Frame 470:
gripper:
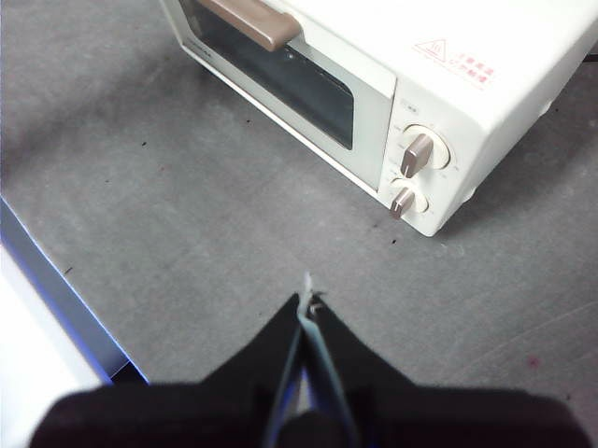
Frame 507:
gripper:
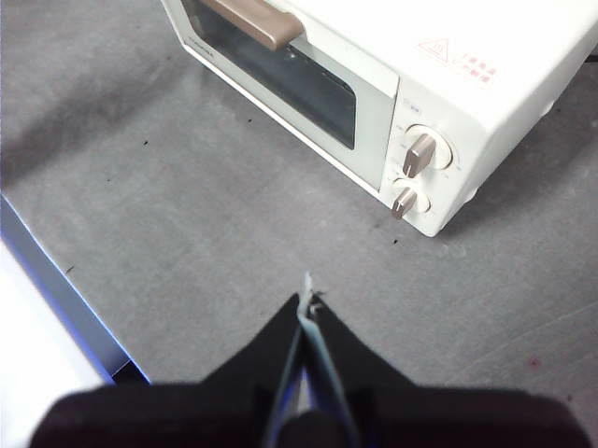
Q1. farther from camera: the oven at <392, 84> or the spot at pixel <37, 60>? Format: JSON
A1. {"estimate": "spot at pixel <37, 60>"}

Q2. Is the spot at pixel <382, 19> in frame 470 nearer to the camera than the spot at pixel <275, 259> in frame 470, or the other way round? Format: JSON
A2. {"estimate": "spot at pixel <382, 19> in frame 470"}

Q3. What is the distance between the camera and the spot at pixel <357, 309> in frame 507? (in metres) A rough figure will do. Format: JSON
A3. {"estimate_m": 0.40}

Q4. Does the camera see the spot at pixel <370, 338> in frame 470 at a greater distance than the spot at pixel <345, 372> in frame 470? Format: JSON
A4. {"estimate": true}

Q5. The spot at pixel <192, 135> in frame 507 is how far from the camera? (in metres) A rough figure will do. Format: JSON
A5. {"estimate_m": 0.48}

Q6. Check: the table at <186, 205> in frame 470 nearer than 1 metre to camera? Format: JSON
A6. {"estimate": true}

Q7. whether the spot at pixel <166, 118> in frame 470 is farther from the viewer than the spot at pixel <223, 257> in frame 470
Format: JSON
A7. {"estimate": true}

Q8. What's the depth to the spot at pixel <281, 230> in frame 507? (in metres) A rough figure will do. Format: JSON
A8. {"estimate_m": 0.43}

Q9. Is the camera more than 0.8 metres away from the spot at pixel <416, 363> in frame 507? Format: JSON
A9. {"estimate": false}

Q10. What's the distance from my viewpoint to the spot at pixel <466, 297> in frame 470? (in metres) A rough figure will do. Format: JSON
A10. {"estimate_m": 0.39}

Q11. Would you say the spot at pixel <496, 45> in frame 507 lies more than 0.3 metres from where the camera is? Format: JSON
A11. {"estimate": false}

